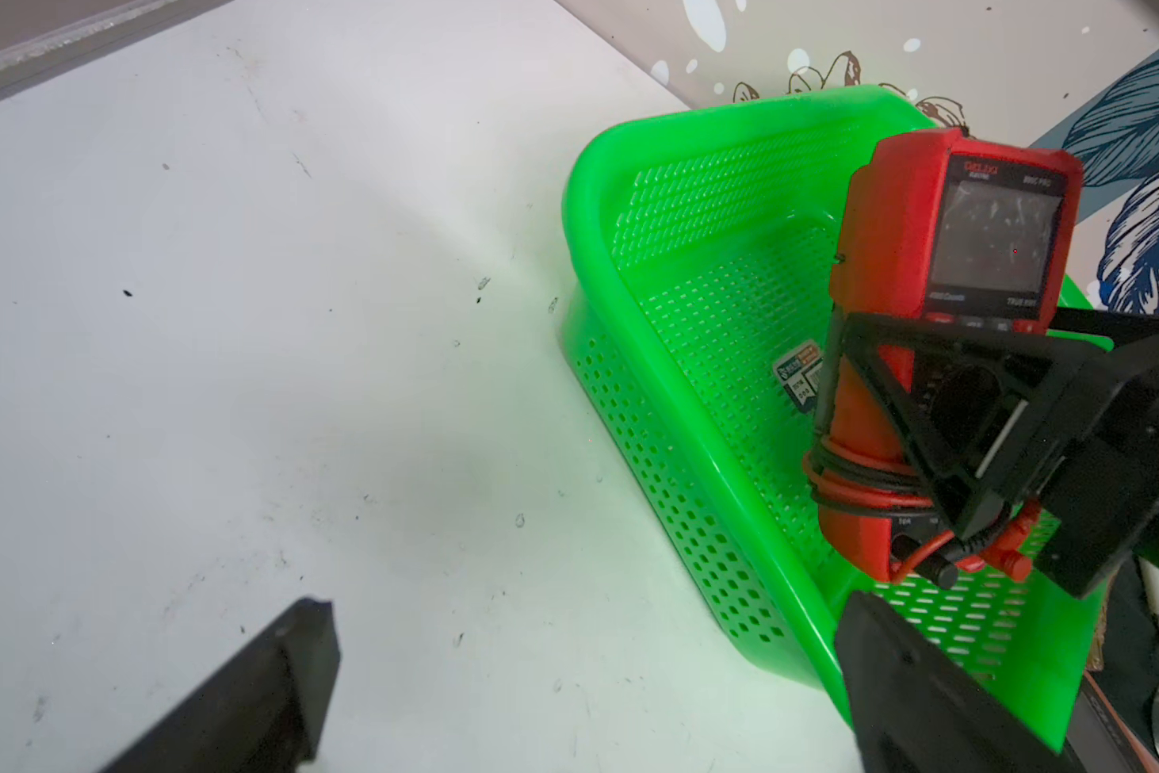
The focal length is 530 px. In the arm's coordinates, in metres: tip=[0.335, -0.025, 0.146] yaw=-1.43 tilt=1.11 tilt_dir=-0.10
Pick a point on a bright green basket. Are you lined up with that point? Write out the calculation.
Bright green basket: at (701, 208)
Where the gripper would land if lowered straight down: (426, 656)
Error right in the picture ≈ 0.115 m
Error up in the picture ≈ 0.215 m
Picture right, in the arm's axes = (cos(yaw), sin(yaw)) = (cos(-1.43), sin(-1.43)) = (0.140, -0.990)
Picture up, in the arm's axes = (-sin(yaw), cos(yaw)) = (0.990, 0.140)
Move = error right × picture right + error up × picture up = 0.115 × (0.140, -0.990) + 0.215 × (0.990, 0.140) = (0.229, -0.084) m
Goal = tip + move = (0.335, -0.025) + (0.229, -0.084) = (0.564, -0.109) m
Distance to move = √(0.229² + (-0.084)²) = 0.244 m
Lined up (within 0.02 m)? 0.244 ≥ 0.02, so no
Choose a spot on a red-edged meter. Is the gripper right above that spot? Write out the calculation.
Red-edged meter: at (960, 208)
Where the gripper would land if lowered straight down: (426, 656)
Error right in the picture ≈ 0.145 m
Error up in the picture ≈ 0.133 m
Picture right, in the arm's axes = (cos(yaw), sin(yaw)) = (cos(-1.43), sin(-1.43)) = (0.140, -0.990)
Picture up, in the arm's axes = (-sin(yaw), cos(yaw)) = (0.990, 0.140)
Move = error right × picture right + error up × picture up = 0.145 × (0.140, -0.990) + 0.133 × (0.990, 0.140) = (0.152, -0.125) m
Goal = tip + move = (0.335, -0.025) + (0.152, -0.125) = (0.487, -0.150) m
Distance to move = √(0.152² + (-0.125)²) = 0.197 m
Lined up (within 0.02 m)? 0.197 ≥ 0.02, so no
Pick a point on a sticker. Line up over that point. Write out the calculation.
Sticker: at (797, 370)
Where the gripper would land if lowered straight down: (426, 656)
Error right in the picture ≈ 0.211 m
Error up in the picture ≈ 0.154 m
Picture right, in the arm's axes = (cos(yaw), sin(yaw)) = (cos(-1.43), sin(-1.43)) = (0.140, -0.990)
Picture up, in the arm's axes = (-sin(yaw), cos(yaw)) = (0.990, 0.140)
Move = error right × picture right + error up × picture up = 0.211 × (0.140, -0.990) + 0.154 × (0.990, 0.140) = (0.182, -0.187) m
Goal = tip + move = (0.335, -0.025) + (0.182, -0.187) = (0.517, -0.212) m
Distance to move = √(0.182² + (-0.187)²) = 0.261 m
Lined up before moving (within 0.02 m)? 0.261 ≥ 0.02, so no
